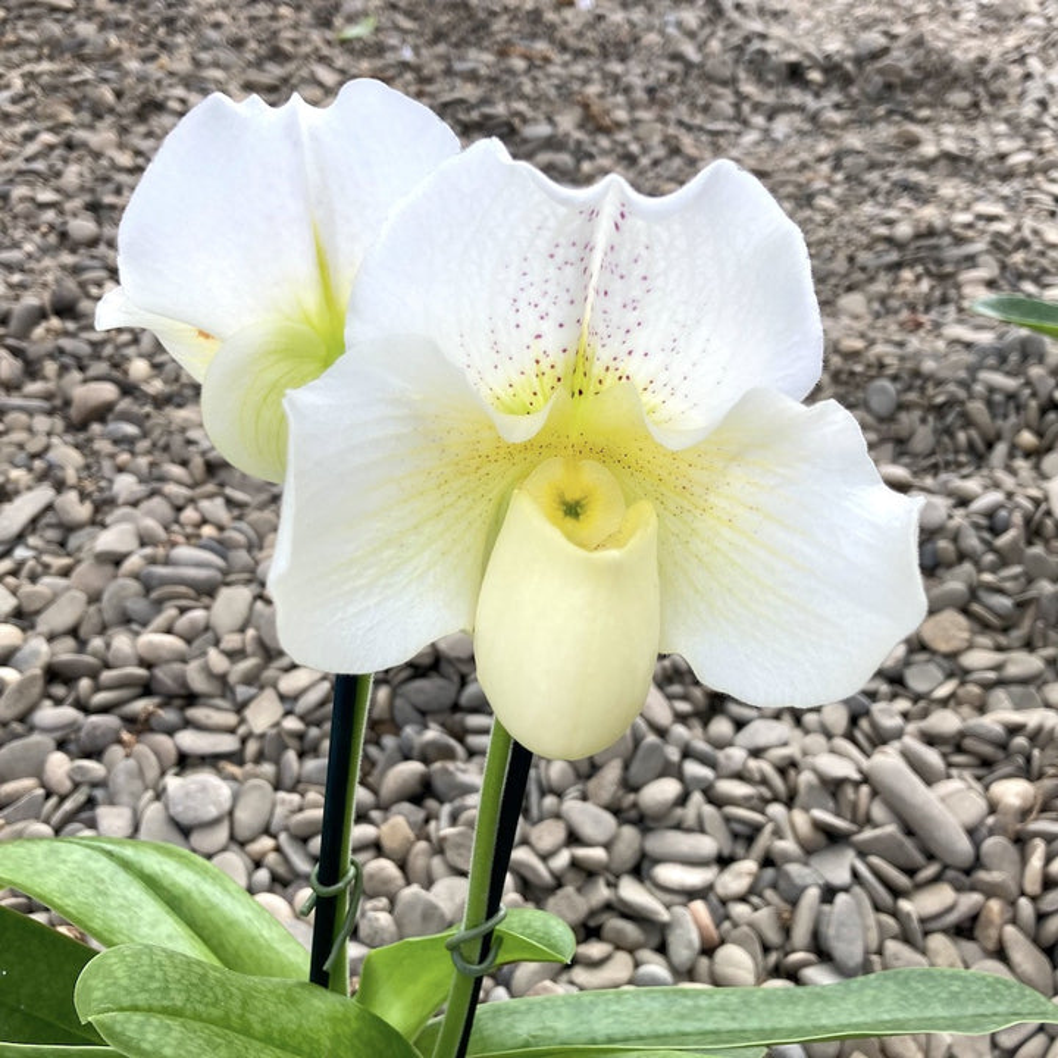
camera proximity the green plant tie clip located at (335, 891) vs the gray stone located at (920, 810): green plant tie clip
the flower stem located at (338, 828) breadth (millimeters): 5
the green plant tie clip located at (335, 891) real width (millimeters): 11
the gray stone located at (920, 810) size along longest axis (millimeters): 43
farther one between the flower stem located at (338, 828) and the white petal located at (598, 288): flower stem
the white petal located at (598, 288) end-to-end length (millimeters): 68
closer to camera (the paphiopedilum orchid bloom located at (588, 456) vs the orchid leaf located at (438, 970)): paphiopedilum orchid bloom
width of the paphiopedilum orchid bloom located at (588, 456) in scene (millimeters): 94
